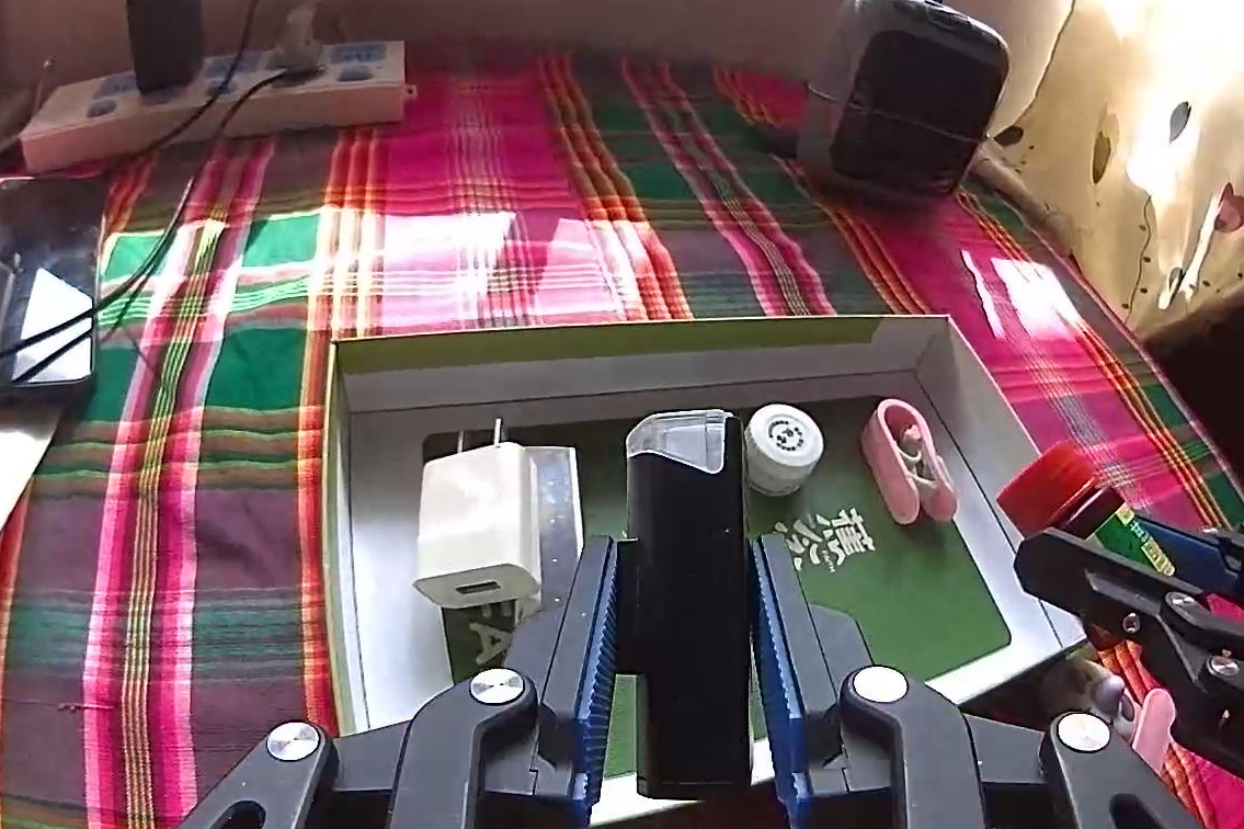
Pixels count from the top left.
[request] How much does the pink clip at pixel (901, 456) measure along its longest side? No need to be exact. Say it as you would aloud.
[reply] five centimetres
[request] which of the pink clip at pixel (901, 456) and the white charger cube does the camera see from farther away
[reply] the pink clip
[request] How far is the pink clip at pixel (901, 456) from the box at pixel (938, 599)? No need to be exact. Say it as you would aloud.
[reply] five centimetres
